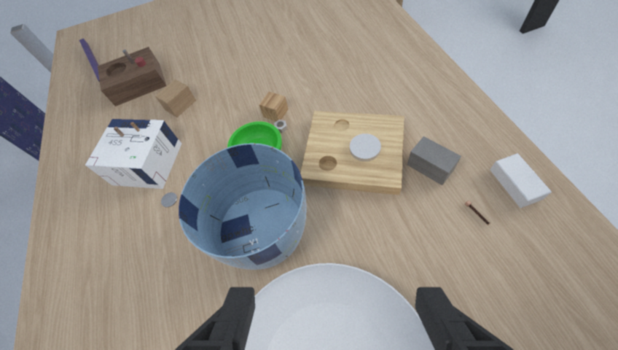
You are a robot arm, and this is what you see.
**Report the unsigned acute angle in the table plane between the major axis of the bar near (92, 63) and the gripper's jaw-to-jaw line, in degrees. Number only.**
55

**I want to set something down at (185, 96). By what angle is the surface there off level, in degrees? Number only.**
90

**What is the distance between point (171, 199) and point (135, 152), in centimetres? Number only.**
7

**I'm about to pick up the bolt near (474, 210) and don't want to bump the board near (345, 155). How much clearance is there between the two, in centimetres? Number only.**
7

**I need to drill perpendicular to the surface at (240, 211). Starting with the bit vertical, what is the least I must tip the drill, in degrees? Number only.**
0

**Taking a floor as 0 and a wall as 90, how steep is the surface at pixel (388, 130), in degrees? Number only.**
0

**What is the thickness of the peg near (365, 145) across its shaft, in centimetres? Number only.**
4

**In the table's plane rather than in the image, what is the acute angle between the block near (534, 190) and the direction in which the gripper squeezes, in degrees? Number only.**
71

